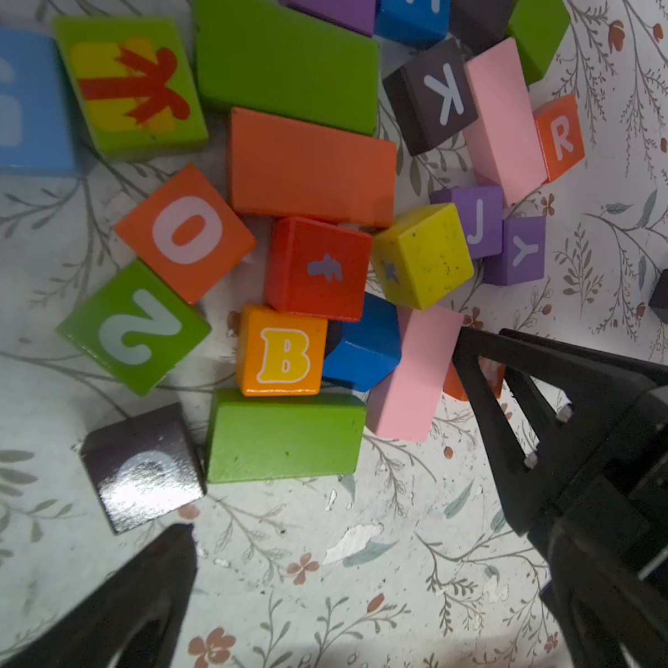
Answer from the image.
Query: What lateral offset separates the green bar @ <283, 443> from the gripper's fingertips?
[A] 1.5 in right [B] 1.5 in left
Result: [B] 1.5 in left
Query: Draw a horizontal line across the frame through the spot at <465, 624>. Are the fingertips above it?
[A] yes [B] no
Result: [A] yes
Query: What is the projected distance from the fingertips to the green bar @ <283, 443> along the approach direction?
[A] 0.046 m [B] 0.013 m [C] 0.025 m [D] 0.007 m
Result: [A] 0.046 m
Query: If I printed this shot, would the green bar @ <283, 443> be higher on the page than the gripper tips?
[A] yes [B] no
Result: [A] yes
